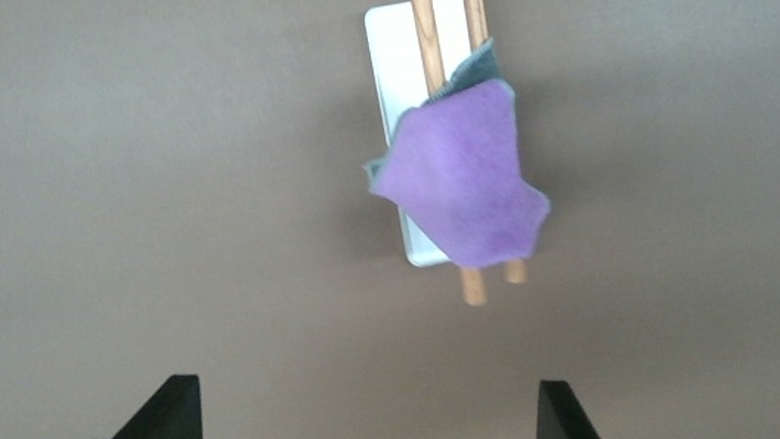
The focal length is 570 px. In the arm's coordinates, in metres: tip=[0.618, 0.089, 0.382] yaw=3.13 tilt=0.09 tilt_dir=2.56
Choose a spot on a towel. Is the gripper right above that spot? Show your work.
Towel: pixel (463, 175)
Spot straight below the gripper: (365, 205)
Error right in the picture: about 0.072 m
Error up in the picture: about 0.041 m
Picture right, in the arm's axes = (cos(yaw), sin(yaw)) = (cos(3.13), sin(3.13)) = (-1.000, 0.012)
Picture up, in the arm's axes = (-sin(yaw), cos(yaw)) = (-0.012, -1.000)
Move = error right * picture right + error up * picture up = 0.072 * (-1.000, 0.012) + 0.041 * (-0.012, -1.000) = (-0.072, -0.040) m
New position = tip + move = (0.618, 0.089) + (-0.072, -0.040) = (0.546, 0.049) m
Distance to move = sqrt((-0.072)^2 + (-0.040)^2) = 0.082 m
Lined up (within 0.02 m)? 0.082 >= 0.02, so no
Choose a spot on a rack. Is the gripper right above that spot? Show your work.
Rack: pixel (390, 56)
Spot straight below the gripper: (365, 205)
Error right in the picture: about 0.027 m
Error up in the picture: about 0.137 m
Picture right, in the arm's axes = (cos(yaw), sin(yaw)) = (cos(3.13), sin(3.13)) = (-1.000, 0.012)
Picture up, in the arm's axes = (-sin(yaw), cos(yaw)) = (-0.012, -1.000)
Move = error right * picture right + error up * picture up = 0.027 * (-1.000, 0.012) + 0.137 * (-0.012, -1.000) = (-0.029, -0.137) m
New position = tip + move = (0.618, 0.089) + (-0.029, -0.137) = (0.589, -0.048) m
Distance to move = sqrt((-0.029)^2 + (-0.137)^2) = 0.140 m
Lined up (within 0.02 m)? 0.140 >= 0.02, so no
